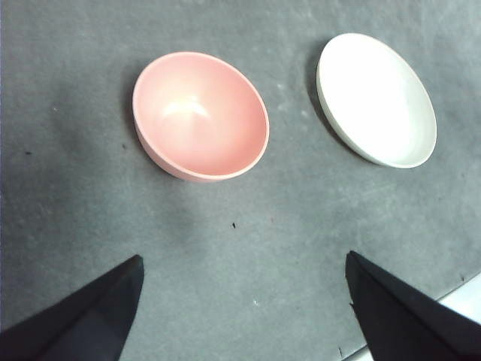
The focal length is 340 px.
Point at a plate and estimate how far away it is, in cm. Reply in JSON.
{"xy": [376, 98], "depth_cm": 49.4}
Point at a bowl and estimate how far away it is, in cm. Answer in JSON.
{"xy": [201, 114], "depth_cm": 34.6}
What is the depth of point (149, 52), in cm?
35.5
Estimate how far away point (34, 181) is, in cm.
26.7
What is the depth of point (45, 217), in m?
0.262
